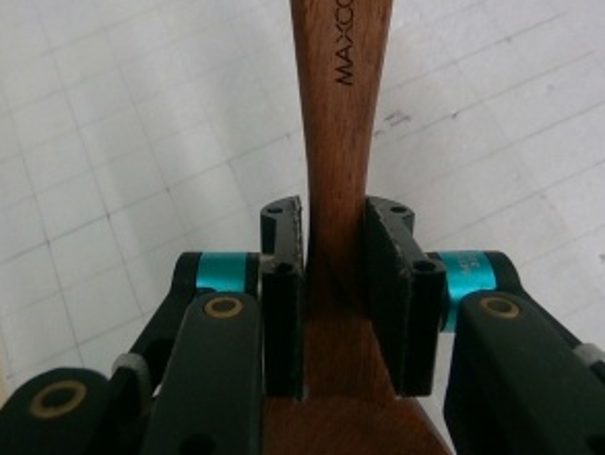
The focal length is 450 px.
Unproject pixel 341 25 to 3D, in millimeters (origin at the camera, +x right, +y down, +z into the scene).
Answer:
(8, -39, 86)

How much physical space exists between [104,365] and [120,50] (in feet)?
0.402

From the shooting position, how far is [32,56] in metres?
0.180

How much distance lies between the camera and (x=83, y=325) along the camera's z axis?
15.0 centimetres

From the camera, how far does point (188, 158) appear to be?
165 millimetres

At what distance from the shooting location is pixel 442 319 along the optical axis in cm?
7.8

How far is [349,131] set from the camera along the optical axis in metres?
0.091

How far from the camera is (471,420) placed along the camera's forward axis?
6.8 cm

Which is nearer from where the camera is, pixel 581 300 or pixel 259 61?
pixel 581 300

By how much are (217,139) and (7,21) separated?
0.111m

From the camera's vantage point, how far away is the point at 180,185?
162 millimetres

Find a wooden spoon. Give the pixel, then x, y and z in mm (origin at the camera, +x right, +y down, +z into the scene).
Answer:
(343, 127), at (8, -20, 90)

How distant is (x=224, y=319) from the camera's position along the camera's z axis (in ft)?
0.214

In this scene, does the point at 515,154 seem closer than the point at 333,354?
No

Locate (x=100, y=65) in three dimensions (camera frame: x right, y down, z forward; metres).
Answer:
(-0.082, -0.066, 0.177)

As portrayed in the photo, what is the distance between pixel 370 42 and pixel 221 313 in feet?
0.193

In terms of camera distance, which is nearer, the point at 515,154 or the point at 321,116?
the point at 321,116

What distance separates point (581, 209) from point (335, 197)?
10.8cm
